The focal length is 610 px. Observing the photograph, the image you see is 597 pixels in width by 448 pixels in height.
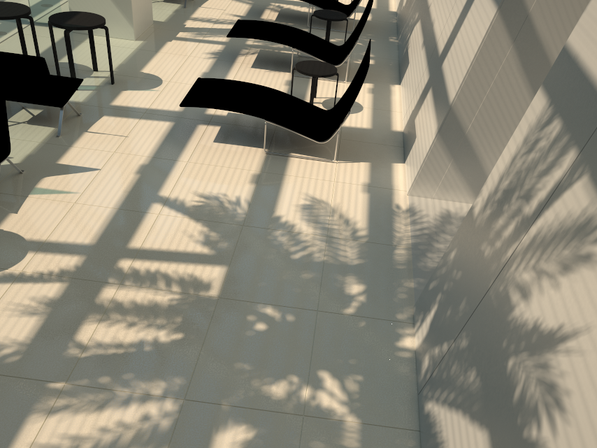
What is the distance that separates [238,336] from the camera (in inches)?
182

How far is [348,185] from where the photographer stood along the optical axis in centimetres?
685

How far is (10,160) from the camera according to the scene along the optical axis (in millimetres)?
6658

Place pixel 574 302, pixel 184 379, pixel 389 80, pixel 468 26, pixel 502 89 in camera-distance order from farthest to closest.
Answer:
1. pixel 389 80
2. pixel 468 26
3. pixel 502 89
4. pixel 184 379
5. pixel 574 302

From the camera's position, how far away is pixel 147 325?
4.65 m

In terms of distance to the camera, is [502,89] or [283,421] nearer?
[283,421]

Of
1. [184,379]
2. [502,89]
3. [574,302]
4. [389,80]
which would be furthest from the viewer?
[389,80]

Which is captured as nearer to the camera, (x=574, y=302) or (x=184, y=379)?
(x=574, y=302)

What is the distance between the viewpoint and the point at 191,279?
17.0ft

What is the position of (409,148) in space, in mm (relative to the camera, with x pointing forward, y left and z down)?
(7469, -1324, -883)

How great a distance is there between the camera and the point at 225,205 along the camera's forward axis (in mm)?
6271

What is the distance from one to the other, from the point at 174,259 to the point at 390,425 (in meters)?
2.46

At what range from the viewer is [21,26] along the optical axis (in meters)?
8.81

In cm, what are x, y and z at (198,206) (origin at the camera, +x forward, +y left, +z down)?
(620, 100, -16)

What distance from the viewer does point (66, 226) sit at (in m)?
5.71

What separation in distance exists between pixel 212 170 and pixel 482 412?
4.46m

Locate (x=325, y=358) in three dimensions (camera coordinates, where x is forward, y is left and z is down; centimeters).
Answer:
(451, -20, 101)

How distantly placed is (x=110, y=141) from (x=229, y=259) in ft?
8.64

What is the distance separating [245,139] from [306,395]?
4125 millimetres

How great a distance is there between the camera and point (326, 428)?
393cm

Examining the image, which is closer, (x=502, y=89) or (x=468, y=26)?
(x=502, y=89)

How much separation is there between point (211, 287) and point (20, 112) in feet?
13.3

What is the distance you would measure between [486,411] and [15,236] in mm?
4315
